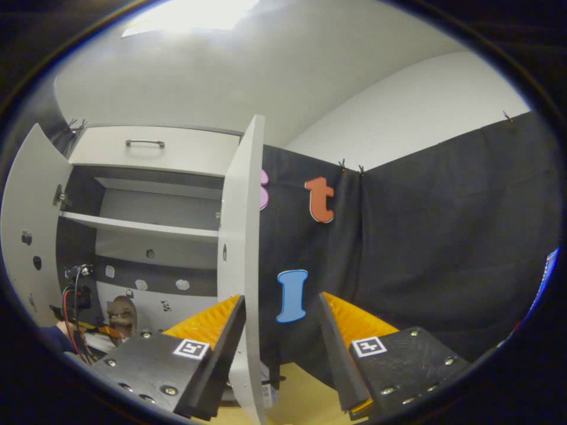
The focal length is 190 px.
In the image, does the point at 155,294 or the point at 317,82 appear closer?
the point at 155,294

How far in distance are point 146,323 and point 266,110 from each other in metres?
2.449

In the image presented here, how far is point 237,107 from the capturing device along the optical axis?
1.900 m

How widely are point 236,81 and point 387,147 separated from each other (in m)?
1.619

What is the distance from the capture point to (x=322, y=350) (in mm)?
694

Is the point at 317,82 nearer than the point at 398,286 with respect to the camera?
No

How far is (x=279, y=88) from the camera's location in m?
1.672

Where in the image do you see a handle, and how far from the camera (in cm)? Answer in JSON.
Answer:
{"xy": [143, 143], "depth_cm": 34.6}

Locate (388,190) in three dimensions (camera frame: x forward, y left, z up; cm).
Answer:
(87.0, -54.2, 13.1)

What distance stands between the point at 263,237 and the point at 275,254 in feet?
0.299

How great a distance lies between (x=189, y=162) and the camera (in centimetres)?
38.6

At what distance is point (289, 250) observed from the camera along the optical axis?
0.775 m

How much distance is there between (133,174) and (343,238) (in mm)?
871

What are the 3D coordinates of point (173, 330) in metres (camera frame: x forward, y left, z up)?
(0.076, 0.064, -0.077)

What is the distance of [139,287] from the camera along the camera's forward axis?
458 mm

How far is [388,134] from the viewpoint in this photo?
1.206 m

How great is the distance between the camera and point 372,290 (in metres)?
0.734

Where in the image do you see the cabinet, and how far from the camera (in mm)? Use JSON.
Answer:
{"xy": [137, 227], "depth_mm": 327}

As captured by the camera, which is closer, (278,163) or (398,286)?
(398,286)
